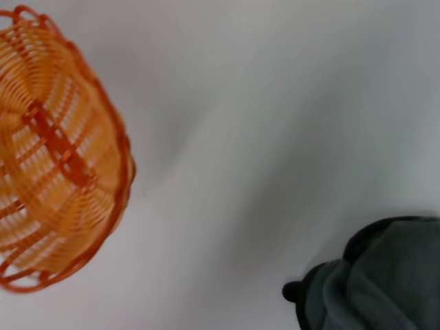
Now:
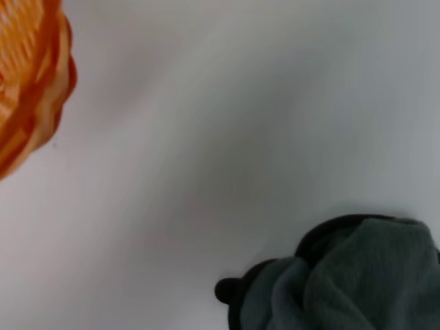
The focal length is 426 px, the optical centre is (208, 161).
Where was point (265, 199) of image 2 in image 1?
[312, 215]
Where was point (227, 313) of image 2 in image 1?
[295, 310]
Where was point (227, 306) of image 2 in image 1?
[294, 304]
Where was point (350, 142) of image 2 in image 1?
[375, 159]
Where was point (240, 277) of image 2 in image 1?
[301, 280]
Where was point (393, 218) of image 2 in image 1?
[421, 217]
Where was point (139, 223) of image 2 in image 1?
[216, 246]
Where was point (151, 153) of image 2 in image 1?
[216, 191]
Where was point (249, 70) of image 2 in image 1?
[283, 115]
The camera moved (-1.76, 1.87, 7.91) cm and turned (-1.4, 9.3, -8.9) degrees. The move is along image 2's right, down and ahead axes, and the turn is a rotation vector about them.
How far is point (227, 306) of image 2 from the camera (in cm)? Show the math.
Same point in image 1: (294, 304)
Lens distortion: small
With the camera's turn undone = (294, 304) rotated by (1.4, -9.3, 8.9) degrees = (202, 296)
Shift in x = 202 - 227 = -25 px
Pixels from centre = 202 - 208 = -6 px
Depth = (focal length * move right - pixels from centre * move ahead) / shift = (426 * (-1.76) - (-6) * 7.91) / (-25) = (-749.76 - (-47.46)) / (-25) = -702.3 / (-25) = 28.1 cm
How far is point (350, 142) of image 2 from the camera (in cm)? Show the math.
Same point in image 1: (375, 159)
Lens distortion: small
With the camera's turn undone = (375, 159) rotated by (1.4, -9.3, 8.9) degrees = (299, 168)
Shift in x = 299 - 350 = -51 px
Pixels from centre = 299 - 208 = 91 px
Depth = (focal length * move right - pixels from centre * move ahead) / shift = (426 * (-1.76) - 91 * 7.91) / (-51) = (-749.76 - 719.81) / (-51) = -1469.57 / (-51) = 28.8 cm
